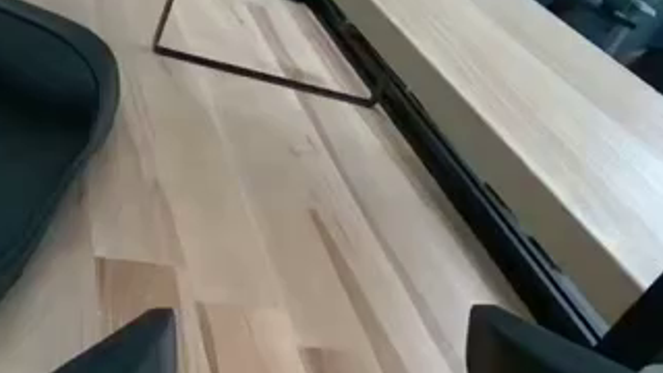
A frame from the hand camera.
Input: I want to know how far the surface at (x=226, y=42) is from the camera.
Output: 568 mm from the camera.
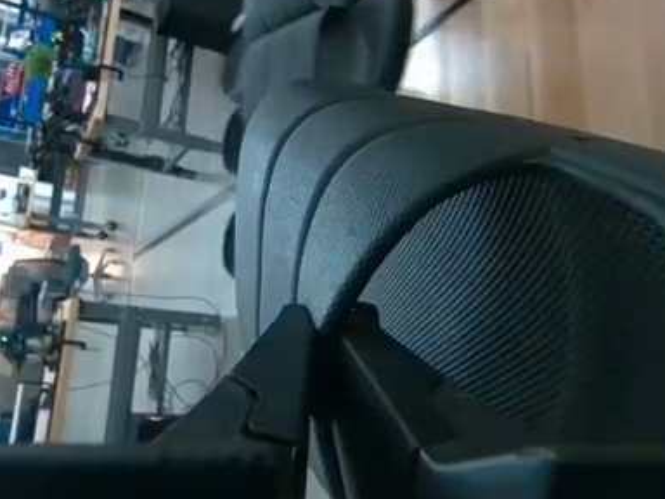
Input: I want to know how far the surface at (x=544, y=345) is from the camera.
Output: 124 mm from the camera.
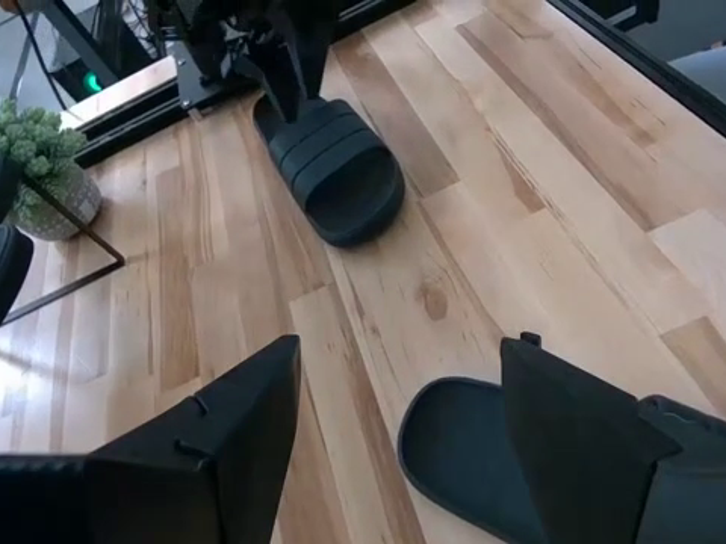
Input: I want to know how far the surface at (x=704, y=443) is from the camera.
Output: 61 mm from the camera.
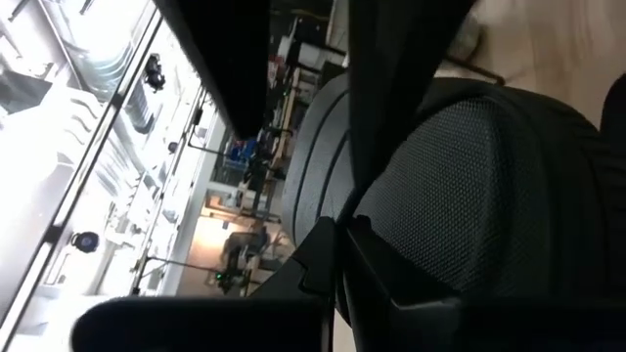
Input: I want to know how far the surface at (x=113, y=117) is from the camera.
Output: 2847 mm from the camera.
